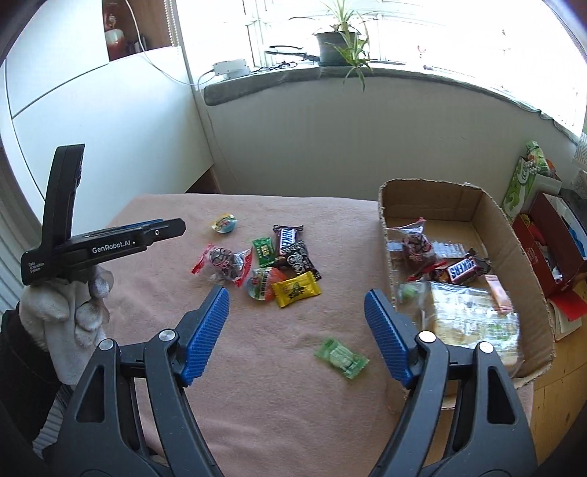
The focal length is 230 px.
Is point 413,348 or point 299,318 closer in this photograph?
point 413,348

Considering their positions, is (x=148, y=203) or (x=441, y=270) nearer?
(x=441, y=270)

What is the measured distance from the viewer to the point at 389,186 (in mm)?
272

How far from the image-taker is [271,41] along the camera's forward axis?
1.02m

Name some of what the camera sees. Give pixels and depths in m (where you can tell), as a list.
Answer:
- big transparent bag (473, 316)
- cardboard box (510, 236)
- thin orange stick (499, 294)
- red-edged clear packet (415, 246)
- pale green packet (341, 358): 0.179 m
- potted plant (336, 44)

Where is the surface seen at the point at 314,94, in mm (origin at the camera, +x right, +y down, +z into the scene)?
(59, -407, 584)

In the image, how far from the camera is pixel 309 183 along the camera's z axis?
2.650 ft

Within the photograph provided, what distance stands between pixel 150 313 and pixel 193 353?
0.792 feet

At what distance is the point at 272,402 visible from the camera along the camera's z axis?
15.8cm

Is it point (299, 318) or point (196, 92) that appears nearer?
point (299, 318)

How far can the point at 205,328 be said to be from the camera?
0.08 metres

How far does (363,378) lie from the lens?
165mm

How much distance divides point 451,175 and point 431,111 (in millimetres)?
236

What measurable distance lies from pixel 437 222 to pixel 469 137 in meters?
0.50

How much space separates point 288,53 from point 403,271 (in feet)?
3.72

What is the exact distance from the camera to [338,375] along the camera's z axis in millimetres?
171

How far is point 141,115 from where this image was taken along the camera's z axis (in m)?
0.48

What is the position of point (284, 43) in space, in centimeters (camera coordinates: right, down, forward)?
(-5.9, -107.6, 96.7)
